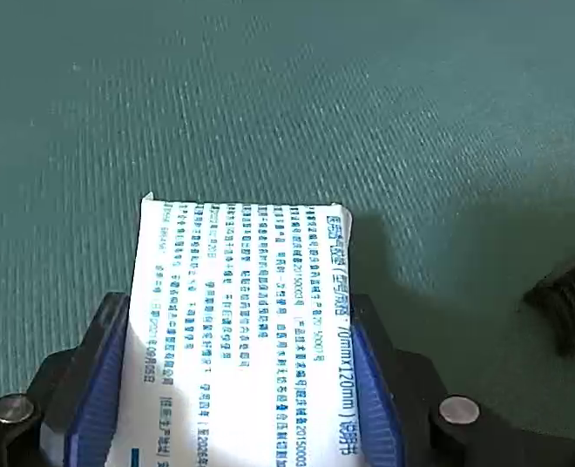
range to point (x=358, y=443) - 10.2 cm.
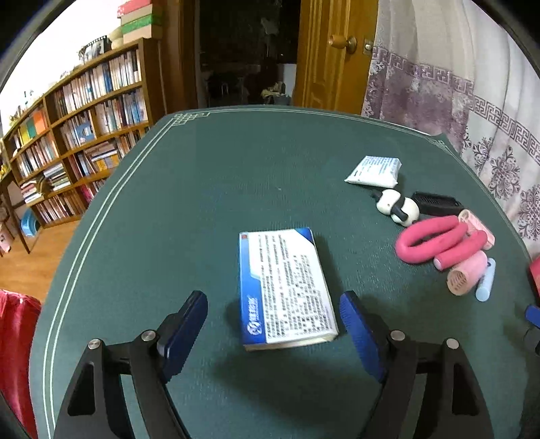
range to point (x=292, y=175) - 23.7 cm.
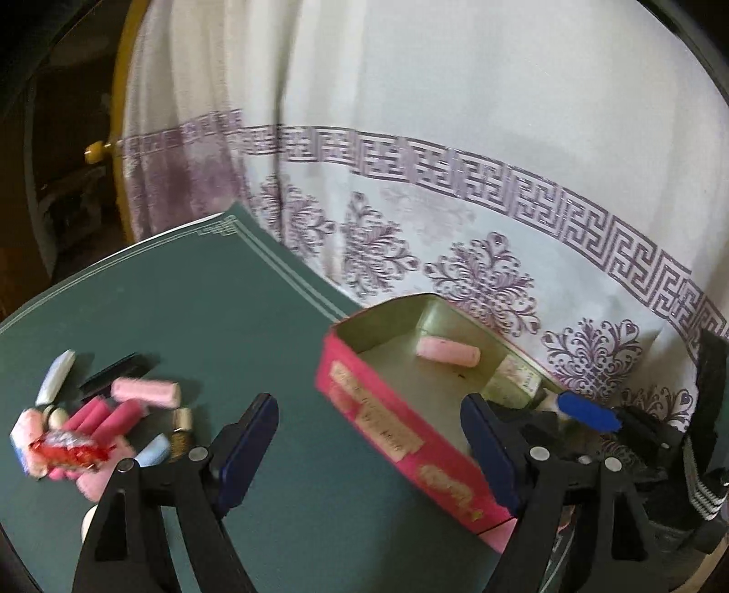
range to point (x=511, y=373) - 26.2 cm.
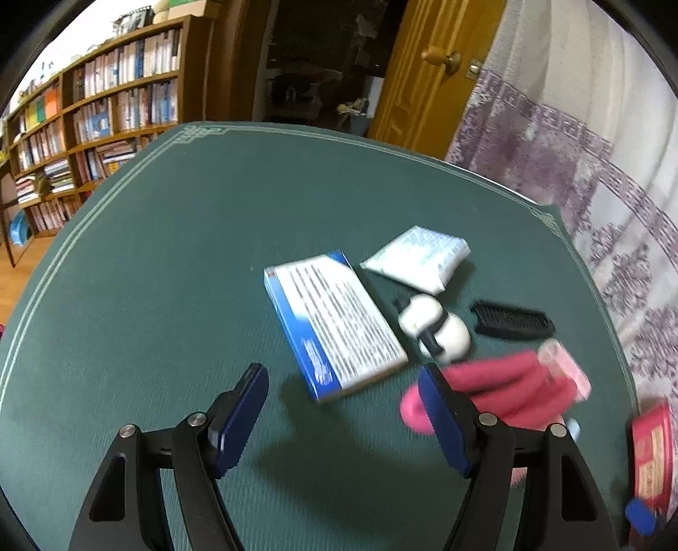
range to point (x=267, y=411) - 12.3 cm.
